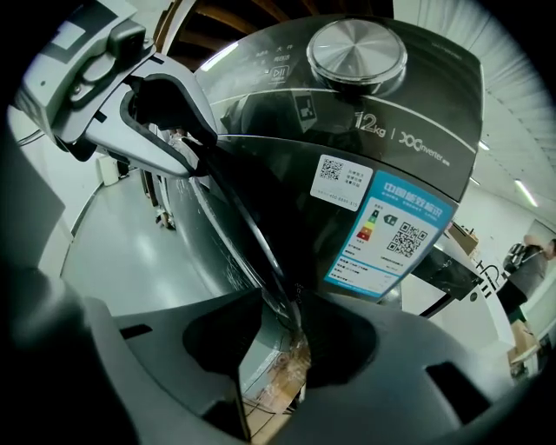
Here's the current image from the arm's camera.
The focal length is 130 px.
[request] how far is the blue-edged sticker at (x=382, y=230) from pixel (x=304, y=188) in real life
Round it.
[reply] 7 cm
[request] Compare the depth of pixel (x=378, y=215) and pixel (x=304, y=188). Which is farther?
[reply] Pixel (x=304, y=188)
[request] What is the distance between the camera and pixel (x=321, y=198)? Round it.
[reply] 10 cm
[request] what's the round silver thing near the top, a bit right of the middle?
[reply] a control knob
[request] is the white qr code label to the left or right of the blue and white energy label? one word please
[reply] left
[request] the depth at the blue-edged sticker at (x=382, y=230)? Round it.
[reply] 9 cm
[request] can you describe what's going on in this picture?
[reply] a fisheye view shows a gripper's dark-tipped fingers close to the front of a dark grey 12kg washing machine, with another robotic gripper at the upper left. the room has a pale floor, white walls and bright ceiling lights. someone is partly visible at the right edge.
